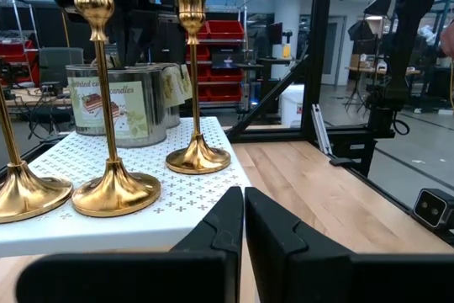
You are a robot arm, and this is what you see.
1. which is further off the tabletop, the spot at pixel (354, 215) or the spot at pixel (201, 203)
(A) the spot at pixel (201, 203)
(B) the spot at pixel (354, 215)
(A)
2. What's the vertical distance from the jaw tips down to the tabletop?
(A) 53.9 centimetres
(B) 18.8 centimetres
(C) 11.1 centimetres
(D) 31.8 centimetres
(B)
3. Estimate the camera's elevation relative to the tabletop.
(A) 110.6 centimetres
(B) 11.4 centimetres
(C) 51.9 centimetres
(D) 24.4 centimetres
(D)
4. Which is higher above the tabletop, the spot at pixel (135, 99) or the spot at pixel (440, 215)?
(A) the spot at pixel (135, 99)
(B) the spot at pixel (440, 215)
(A)
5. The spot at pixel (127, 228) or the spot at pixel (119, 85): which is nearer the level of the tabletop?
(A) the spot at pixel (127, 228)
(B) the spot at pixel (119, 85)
(A)
